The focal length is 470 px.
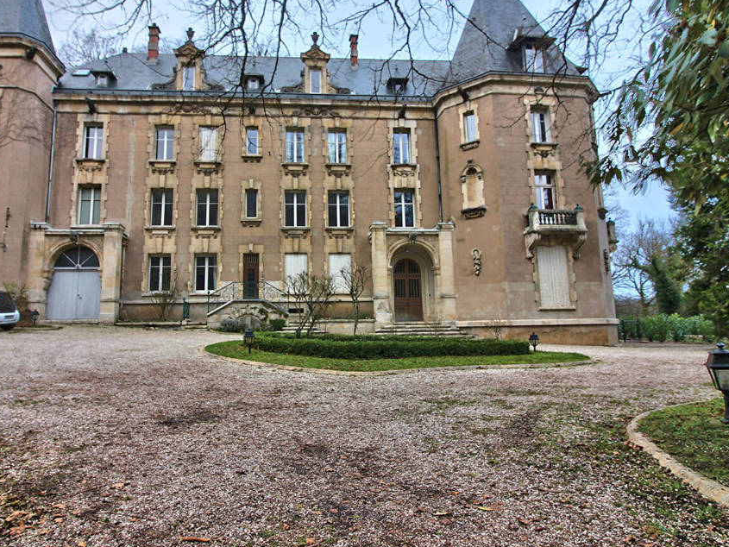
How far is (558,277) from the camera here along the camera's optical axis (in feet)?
66.8

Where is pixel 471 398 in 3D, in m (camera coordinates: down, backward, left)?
(1.76, -6.73, -1.50)

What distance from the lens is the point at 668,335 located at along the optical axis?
2668 centimetres

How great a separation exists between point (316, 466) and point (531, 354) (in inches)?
369

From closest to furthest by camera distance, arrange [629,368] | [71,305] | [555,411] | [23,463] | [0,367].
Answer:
[23,463], [555,411], [0,367], [629,368], [71,305]

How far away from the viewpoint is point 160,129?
2208 cm

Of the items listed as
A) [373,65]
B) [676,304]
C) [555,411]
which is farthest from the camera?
[676,304]

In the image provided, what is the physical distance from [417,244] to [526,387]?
14.5m

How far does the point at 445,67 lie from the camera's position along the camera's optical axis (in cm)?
2536

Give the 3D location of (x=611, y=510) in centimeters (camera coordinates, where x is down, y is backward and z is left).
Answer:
(155, -317, -161)

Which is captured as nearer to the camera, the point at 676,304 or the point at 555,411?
the point at 555,411

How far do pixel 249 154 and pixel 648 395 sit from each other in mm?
19630

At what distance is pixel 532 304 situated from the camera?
65.7 feet

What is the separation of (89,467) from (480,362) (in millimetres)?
8458

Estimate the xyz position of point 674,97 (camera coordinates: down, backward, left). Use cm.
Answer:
(-100, -273, -175)

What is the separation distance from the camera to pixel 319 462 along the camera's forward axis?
4018mm

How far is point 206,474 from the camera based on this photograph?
12.0ft

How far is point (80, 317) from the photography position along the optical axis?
65.5ft

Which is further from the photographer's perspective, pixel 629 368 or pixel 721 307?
pixel 721 307

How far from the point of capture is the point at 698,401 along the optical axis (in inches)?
261

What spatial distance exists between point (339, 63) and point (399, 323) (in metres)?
15.0

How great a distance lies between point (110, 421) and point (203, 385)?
2280 millimetres

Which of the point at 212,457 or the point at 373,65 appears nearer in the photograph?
the point at 212,457
